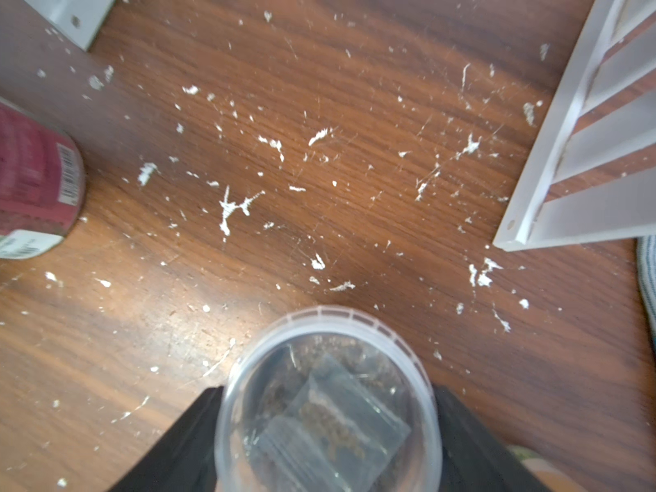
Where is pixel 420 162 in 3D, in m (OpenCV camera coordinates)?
(0.055, -0.046, 0.168)

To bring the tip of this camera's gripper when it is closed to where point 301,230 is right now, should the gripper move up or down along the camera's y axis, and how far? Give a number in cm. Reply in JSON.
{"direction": "up", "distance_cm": 6.0}

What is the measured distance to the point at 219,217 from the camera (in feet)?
0.549

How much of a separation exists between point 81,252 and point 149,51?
13.2cm

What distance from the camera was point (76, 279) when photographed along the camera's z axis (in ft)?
0.544

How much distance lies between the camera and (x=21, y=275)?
16.7 cm

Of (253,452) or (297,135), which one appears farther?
(297,135)

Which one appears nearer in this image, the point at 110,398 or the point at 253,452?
the point at 253,452

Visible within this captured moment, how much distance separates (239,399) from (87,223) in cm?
16.1

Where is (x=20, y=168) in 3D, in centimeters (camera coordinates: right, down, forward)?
(-15.5, -3.6, 13.2)

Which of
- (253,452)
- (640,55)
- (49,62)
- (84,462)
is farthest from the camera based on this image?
(49,62)

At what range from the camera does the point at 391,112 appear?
0.563 ft

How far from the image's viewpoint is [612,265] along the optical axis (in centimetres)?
15.9

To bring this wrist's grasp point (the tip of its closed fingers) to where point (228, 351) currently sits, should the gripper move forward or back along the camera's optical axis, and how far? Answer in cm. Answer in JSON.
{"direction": "forward", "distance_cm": 6.5}

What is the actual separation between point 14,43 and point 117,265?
0.557 feet

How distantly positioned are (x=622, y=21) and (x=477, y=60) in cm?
6.4

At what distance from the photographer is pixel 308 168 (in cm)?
16.9

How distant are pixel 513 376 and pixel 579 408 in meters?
0.037

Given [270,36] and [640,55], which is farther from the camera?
[270,36]

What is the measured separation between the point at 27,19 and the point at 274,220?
226mm

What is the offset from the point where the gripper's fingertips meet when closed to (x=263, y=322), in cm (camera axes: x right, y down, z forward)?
(-3.9, -1.0, 6.6)

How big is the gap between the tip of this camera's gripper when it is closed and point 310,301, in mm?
71

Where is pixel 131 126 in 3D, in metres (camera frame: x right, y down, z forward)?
(-0.129, -0.073, 0.176)

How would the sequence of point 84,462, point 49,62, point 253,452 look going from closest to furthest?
point 253,452
point 84,462
point 49,62

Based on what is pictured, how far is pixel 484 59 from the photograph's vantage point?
0.174 metres

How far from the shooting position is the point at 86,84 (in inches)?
7.09

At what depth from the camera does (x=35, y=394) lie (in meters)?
0.159
